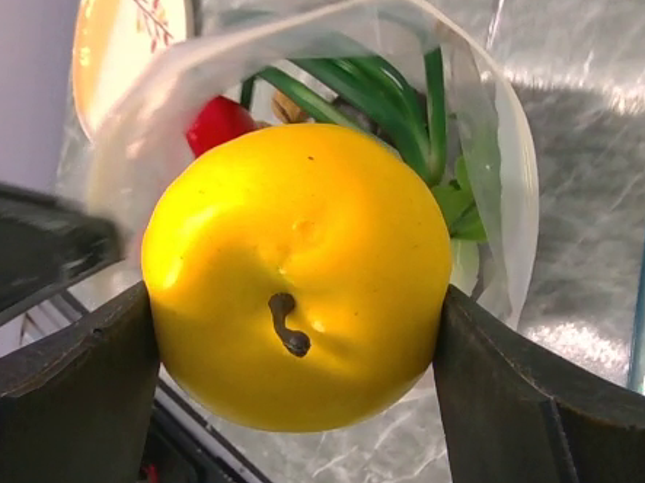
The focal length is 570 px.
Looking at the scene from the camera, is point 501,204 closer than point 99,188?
No

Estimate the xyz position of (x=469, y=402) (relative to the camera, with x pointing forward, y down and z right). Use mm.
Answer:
(111, 31, 28)

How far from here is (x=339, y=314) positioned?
0.121 meters

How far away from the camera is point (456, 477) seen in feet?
0.400

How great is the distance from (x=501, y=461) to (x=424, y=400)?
0.257 metres

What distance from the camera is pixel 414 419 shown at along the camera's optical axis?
347 mm

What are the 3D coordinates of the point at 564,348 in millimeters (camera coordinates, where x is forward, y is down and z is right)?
(285, 53, 120)

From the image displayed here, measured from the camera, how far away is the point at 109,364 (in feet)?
0.354

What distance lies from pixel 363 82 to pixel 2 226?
0.125 metres

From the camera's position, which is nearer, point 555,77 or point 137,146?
point 137,146

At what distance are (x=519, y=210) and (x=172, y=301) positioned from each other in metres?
0.134

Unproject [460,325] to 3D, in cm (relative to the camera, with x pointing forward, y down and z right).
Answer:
(11.8, 1.7, 2.8)

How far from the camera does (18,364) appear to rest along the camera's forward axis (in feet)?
0.295

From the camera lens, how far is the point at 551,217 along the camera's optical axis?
286mm

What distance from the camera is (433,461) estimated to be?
0.339 metres

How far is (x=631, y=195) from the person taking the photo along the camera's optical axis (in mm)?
261

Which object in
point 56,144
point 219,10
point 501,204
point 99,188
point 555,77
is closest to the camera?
point 99,188

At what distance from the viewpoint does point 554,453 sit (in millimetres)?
73

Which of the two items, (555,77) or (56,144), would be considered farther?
(56,144)

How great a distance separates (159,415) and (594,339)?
0.390 m

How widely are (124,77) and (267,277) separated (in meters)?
0.487

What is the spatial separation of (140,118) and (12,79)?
0.555 metres

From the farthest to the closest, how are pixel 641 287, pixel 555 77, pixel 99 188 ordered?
pixel 555 77
pixel 641 287
pixel 99 188
